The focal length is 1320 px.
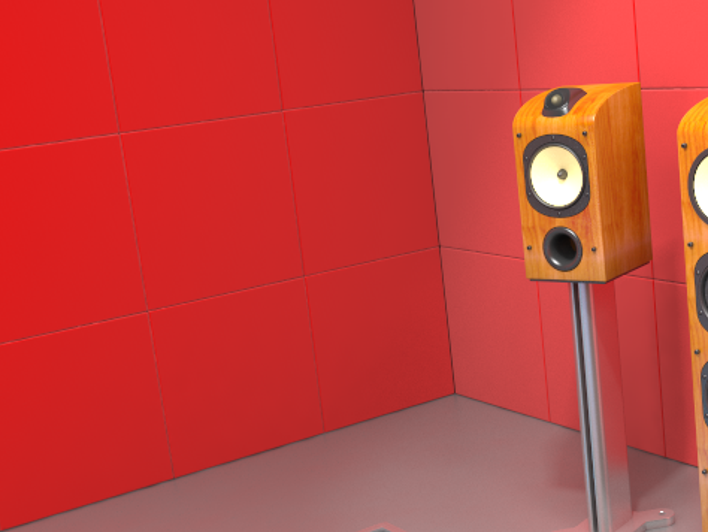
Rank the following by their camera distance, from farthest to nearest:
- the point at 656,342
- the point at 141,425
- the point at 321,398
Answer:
the point at 321,398 → the point at 141,425 → the point at 656,342

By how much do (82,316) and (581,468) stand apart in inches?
55.9

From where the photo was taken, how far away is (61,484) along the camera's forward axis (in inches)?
147

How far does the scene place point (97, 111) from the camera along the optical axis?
145 inches

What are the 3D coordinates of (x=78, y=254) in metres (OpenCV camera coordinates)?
(-0.74, -0.03, 3.69)

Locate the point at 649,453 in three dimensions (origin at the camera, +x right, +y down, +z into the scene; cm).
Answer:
(81, 52, 358)

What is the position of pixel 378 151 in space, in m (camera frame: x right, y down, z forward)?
(0.08, -0.35, 4.14)

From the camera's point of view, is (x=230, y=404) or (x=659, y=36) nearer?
(x=659, y=36)

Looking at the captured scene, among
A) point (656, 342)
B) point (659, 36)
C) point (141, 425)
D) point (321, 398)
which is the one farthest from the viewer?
point (321, 398)

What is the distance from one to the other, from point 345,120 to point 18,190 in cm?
100

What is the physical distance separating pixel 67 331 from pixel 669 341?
1.62 metres

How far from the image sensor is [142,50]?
3.73 meters

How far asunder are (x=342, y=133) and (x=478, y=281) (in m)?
0.62

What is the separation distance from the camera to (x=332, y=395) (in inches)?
163

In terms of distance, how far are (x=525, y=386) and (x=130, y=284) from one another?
1.21m

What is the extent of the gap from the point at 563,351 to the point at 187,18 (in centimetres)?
142

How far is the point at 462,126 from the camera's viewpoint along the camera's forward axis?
405 centimetres

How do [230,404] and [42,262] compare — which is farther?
[230,404]

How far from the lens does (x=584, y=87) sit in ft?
9.68

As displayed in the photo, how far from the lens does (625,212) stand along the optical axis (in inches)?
113

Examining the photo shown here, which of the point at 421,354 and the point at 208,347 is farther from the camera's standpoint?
the point at 421,354

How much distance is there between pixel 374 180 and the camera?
13.6 ft

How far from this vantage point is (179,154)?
12.5ft
